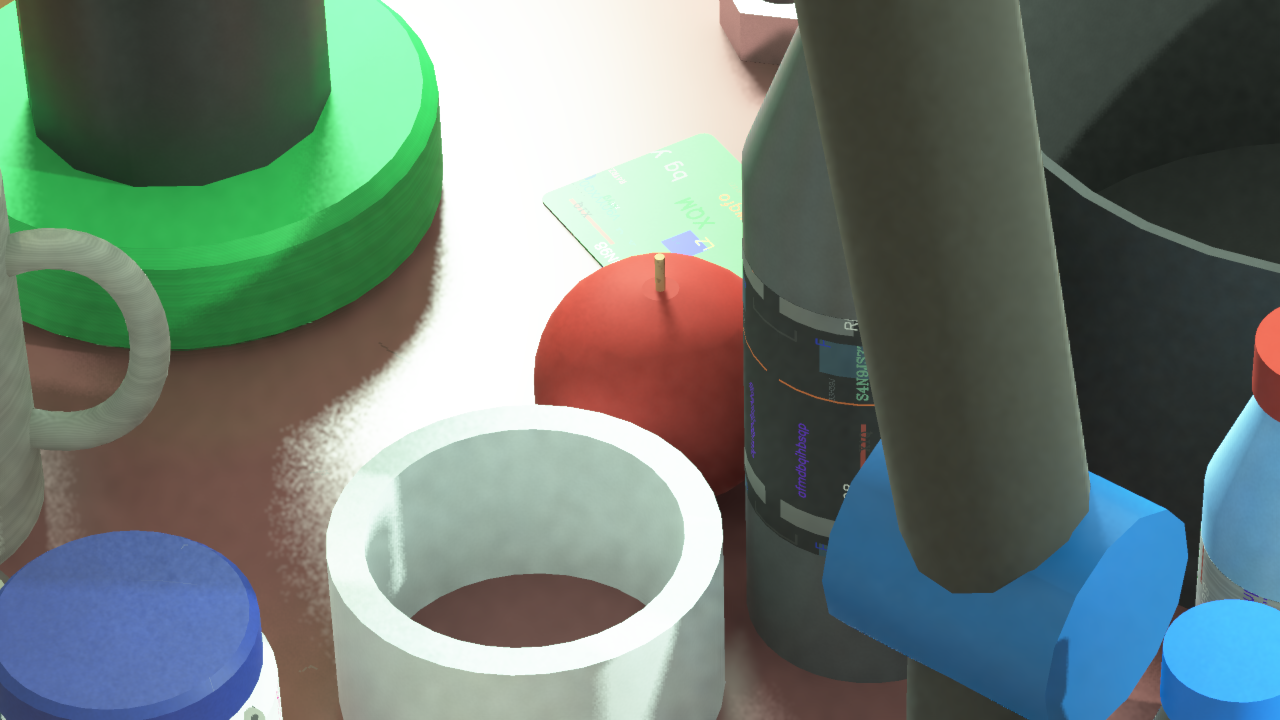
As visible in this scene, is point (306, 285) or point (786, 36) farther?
point (786, 36)

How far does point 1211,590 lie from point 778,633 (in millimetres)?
131

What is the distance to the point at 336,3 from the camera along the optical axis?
1337 millimetres

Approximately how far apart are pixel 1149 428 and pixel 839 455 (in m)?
0.08

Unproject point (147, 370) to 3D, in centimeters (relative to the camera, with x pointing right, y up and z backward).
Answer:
(-12.1, -0.3, -120.3)

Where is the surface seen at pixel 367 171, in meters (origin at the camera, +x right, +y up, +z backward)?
(-0.071, 0.049, -1.281)

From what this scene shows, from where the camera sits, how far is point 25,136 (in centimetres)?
129.5

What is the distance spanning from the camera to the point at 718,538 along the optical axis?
1.15m

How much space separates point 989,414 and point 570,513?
0.24m

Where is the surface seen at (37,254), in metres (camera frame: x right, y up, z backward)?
(-0.146, 0.025, -1.180)

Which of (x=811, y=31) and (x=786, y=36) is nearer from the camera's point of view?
(x=811, y=31)

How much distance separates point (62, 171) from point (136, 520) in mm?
107

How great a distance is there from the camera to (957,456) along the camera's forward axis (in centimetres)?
98.7

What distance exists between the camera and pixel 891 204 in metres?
0.93

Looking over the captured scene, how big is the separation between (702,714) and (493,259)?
0.626 ft

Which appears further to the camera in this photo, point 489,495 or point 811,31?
point 489,495

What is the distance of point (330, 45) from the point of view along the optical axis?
52.07 inches

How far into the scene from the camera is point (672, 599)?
44.73 inches

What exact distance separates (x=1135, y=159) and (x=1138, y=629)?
0.971ft

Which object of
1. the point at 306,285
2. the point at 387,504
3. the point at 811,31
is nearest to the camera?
the point at 811,31

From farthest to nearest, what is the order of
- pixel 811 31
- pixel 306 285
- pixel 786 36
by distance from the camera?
pixel 786 36, pixel 306 285, pixel 811 31

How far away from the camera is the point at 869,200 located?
932mm

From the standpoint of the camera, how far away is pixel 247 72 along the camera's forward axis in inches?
49.67
